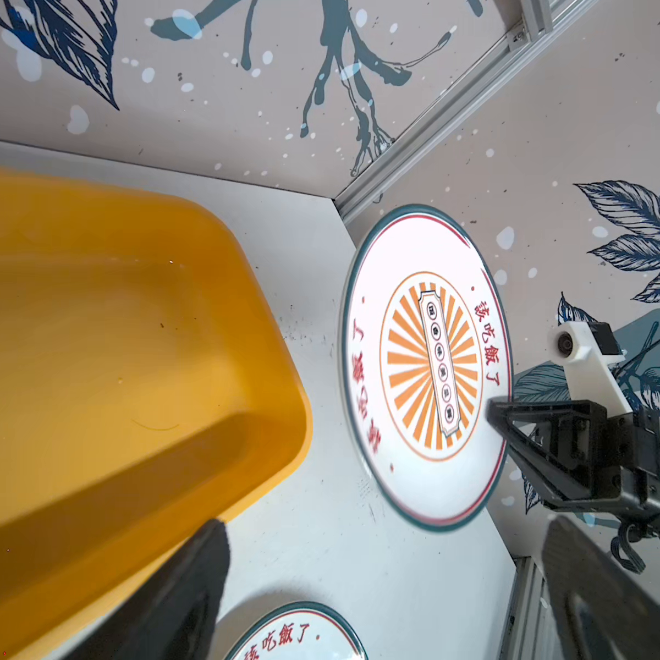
- TCP delta to the round teal-rimmed lettered plate @ [304, 631]: Left by 7 centimeters / down by 27 centimeters / forward by 11 centimeters
- the yellow plastic bin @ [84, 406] left-right relation to gripper: Left
- gripper tip distance to the white sunburst plate @ [425, 356]: 14 centimeters
- fingertips to the yellow plastic bin along approach axis: 15 centimeters
